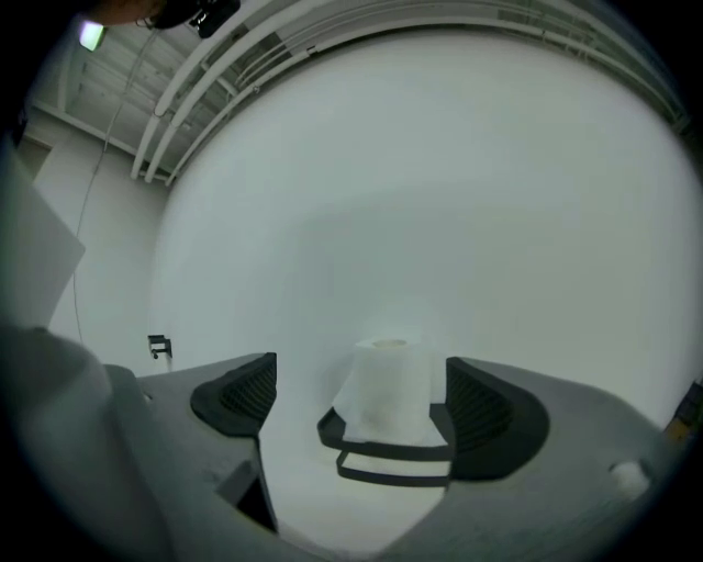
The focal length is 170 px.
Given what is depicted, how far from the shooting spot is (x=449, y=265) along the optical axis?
0.708 ft

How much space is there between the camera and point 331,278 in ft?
0.896

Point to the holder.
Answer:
[388,452]

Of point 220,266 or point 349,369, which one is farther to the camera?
point 220,266

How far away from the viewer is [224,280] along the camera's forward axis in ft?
1.251

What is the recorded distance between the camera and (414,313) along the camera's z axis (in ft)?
0.732

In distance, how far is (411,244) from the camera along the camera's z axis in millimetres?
238

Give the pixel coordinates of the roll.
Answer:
(386, 388)

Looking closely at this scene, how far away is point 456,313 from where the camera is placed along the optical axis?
0.671ft

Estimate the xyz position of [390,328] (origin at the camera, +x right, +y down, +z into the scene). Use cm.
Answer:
(5.4, 7.4, 23.1)

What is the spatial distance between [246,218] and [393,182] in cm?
37.4

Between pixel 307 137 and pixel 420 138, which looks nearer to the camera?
pixel 420 138

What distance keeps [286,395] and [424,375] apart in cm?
26.0

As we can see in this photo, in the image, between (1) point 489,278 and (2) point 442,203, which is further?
(2) point 442,203

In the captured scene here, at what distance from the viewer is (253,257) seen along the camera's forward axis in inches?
13.70

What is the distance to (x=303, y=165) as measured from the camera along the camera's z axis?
0.340 meters

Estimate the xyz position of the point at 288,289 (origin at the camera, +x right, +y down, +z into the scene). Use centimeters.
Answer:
(-12.2, 2.2, 30.0)

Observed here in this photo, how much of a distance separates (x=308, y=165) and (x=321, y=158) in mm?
35

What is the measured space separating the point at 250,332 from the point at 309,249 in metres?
0.225
